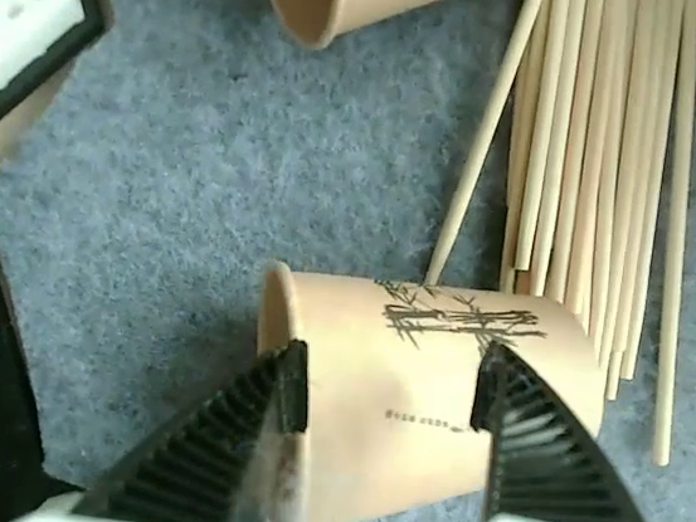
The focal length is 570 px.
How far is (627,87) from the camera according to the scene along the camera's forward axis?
20.5 cm

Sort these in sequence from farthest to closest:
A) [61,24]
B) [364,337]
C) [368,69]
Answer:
[368,69] → [61,24] → [364,337]

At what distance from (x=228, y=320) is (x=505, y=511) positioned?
0.412ft

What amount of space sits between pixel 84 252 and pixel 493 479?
14.5cm

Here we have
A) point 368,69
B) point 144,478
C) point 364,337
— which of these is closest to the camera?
point 144,478

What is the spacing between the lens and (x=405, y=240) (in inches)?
7.77

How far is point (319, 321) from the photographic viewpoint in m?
0.142

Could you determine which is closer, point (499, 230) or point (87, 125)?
point (87, 125)

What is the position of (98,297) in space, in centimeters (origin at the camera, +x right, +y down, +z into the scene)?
(-8.0, 1.2, 18.1)

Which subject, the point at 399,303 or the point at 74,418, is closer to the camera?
the point at 399,303

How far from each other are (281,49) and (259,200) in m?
0.050

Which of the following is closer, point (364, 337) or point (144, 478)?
point (144, 478)

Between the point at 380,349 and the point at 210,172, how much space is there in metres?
0.085

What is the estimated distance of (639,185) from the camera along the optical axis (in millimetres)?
204

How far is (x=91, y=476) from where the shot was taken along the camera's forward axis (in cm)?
18.4

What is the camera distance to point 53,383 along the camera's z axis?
18.0 cm

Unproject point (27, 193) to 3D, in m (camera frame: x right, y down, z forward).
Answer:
(-0.100, -0.021, 0.175)

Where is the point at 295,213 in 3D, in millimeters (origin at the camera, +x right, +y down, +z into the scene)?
(-18, -16, 190)

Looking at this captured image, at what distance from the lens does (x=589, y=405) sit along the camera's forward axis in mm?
160

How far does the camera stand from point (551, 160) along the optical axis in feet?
0.633

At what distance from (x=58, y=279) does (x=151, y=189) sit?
41 millimetres

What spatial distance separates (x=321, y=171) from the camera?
191 mm

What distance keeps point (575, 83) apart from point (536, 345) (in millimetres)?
95
